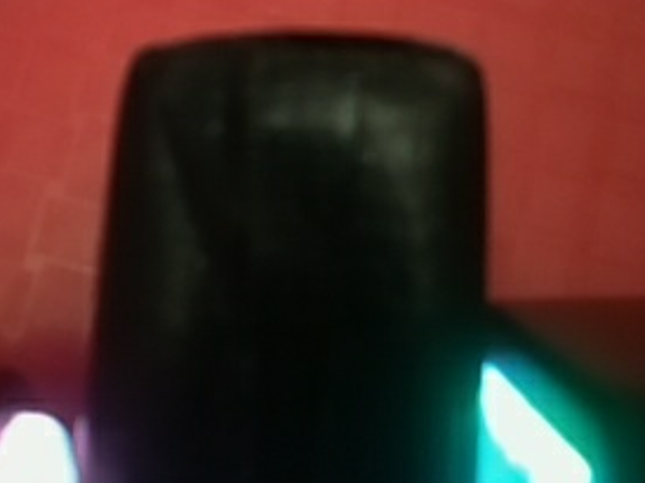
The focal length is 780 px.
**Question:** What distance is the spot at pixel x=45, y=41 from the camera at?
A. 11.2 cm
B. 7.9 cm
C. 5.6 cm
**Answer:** B

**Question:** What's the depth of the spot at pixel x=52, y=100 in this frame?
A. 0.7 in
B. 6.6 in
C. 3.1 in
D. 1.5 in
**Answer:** C

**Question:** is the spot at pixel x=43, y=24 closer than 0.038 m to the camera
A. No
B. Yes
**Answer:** A

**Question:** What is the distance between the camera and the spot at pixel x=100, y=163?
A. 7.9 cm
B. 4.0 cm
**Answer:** A

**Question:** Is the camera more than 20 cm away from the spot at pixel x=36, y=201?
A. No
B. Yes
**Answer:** A

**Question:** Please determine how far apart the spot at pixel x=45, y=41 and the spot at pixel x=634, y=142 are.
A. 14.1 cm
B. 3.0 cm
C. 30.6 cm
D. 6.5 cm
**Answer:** D

